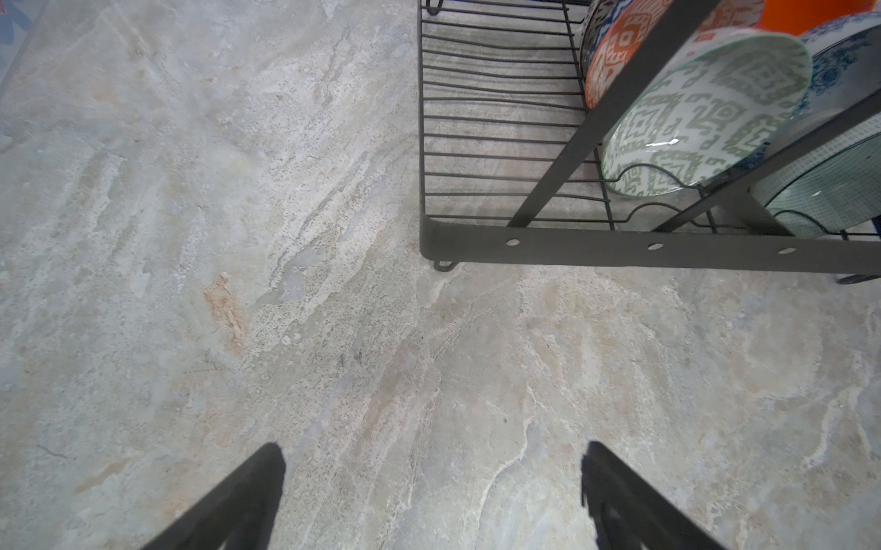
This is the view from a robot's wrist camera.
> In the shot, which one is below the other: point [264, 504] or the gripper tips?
Point [264, 504].
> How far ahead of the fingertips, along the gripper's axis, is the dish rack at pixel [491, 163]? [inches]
8.9 inches.
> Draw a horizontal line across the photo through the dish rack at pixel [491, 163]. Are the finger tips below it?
Yes.
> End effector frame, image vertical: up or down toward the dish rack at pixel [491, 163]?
Up.
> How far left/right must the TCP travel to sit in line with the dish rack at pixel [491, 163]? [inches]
2.0 inches right.
